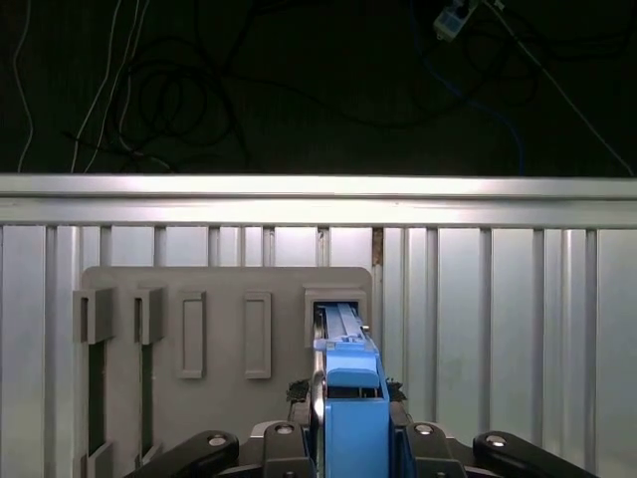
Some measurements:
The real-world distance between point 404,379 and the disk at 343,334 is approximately 6 inches.
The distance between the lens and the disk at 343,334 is 7 inches.
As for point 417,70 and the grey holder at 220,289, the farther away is point 417,70.
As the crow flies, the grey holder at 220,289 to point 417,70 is 41 inches.
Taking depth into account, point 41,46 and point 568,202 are 56 inches apart.
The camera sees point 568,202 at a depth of 11 inches.
